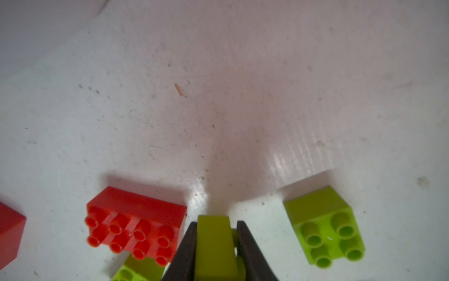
Measured from the camera, the closer of the red lego near (134, 223) and the small lime green brick near (217, 264) is the small lime green brick.
Tip to tip, the red lego near (134, 223) measures about 6.1 centimeters.
